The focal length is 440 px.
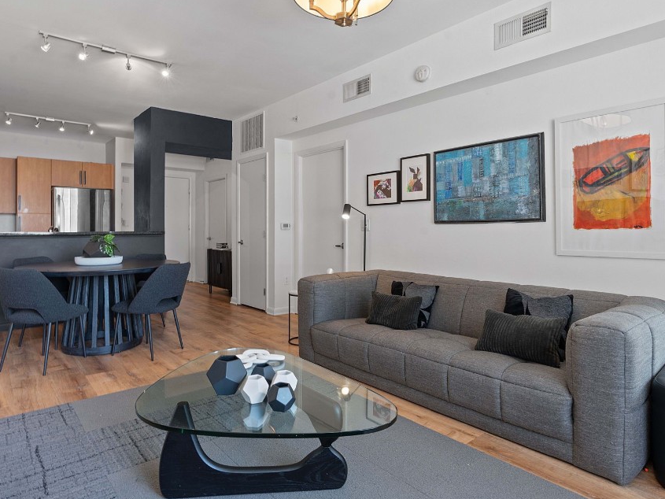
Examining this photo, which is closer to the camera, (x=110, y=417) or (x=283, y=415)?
(x=283, y=415)

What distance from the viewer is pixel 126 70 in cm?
442

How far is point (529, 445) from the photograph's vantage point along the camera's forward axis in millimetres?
2274

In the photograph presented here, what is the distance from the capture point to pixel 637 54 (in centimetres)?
279

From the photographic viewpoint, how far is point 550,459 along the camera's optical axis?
2.19m

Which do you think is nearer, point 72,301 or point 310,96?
point 72,301

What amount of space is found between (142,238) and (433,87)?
407cm

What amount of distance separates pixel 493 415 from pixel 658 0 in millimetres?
2449

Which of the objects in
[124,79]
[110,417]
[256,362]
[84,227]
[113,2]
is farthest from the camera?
[84,227]

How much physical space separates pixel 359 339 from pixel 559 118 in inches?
82.5

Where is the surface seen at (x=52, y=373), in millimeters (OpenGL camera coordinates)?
(-2144, -947, -3357)

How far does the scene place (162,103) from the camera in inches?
219

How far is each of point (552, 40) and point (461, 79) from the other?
682 mm

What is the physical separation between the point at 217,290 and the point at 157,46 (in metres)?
4.92

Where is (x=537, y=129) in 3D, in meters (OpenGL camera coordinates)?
(1.50, 0.88, -3.27)

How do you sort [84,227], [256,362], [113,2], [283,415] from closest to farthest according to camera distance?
[283,415], [256,362], [113,2], [84,227]

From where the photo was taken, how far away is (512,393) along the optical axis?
2279mm

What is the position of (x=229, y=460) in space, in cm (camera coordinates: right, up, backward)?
(-50, -101, -212)

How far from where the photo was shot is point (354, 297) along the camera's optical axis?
3.80m

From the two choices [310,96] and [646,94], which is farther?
[310,96]

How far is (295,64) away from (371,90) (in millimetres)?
798

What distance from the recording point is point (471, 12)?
3.29 metres

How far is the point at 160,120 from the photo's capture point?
5777 millimetres
